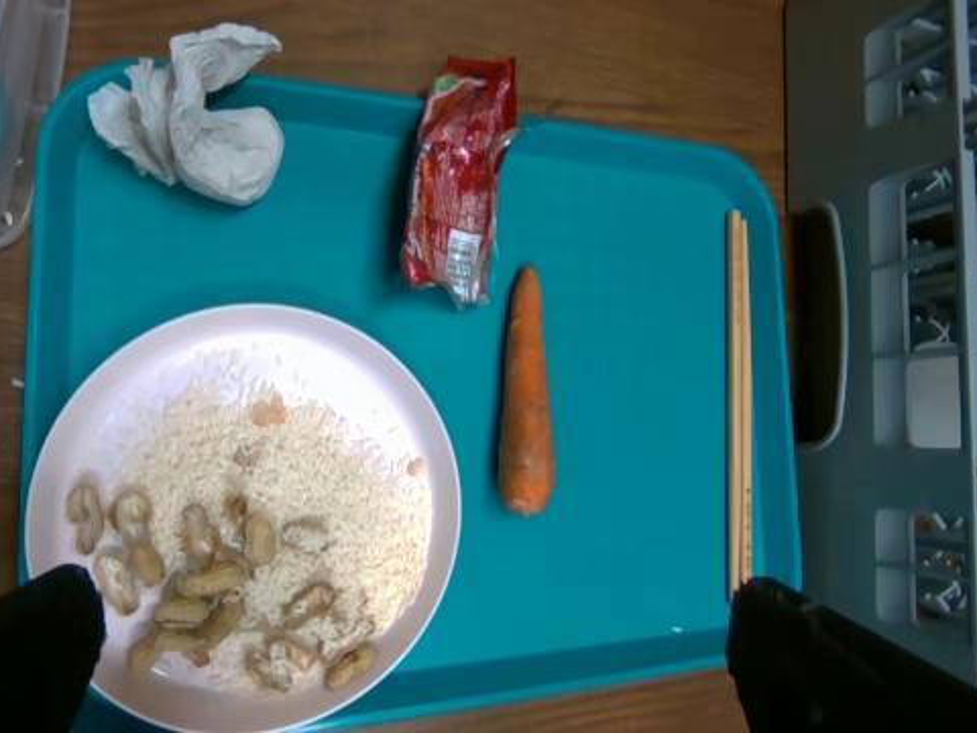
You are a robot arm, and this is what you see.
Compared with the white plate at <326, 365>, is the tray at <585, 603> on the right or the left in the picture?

right

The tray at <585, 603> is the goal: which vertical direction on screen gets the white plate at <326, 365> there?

down

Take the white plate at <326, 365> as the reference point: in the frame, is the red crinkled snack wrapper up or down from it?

up

